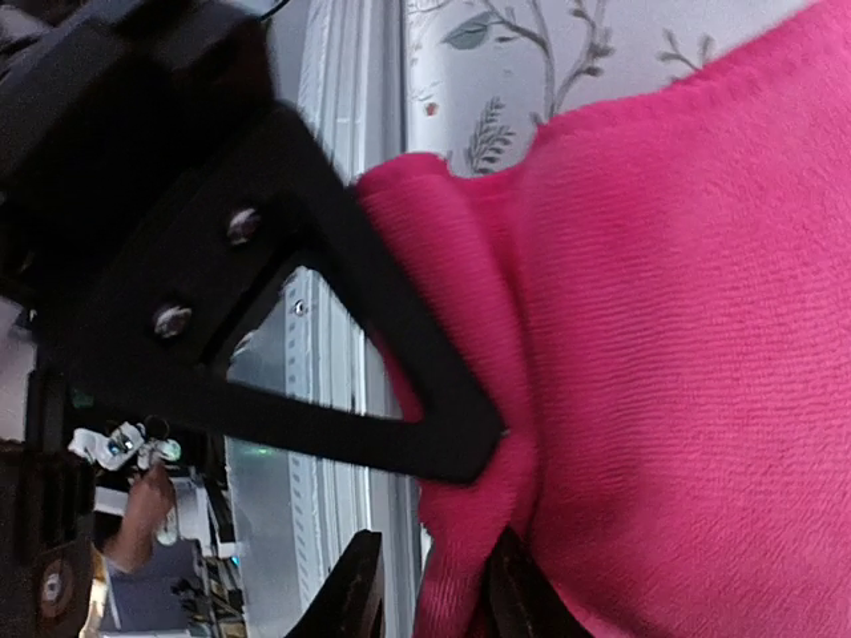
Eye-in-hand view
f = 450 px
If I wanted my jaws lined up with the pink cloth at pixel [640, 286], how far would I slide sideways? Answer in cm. 3.3 centimetres to the right
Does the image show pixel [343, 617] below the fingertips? yes
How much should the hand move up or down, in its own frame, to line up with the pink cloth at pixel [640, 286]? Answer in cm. 6.3 centimetres up
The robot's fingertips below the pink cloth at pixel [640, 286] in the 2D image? yes
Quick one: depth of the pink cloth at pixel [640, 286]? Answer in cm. approximately 6.8 centimetres
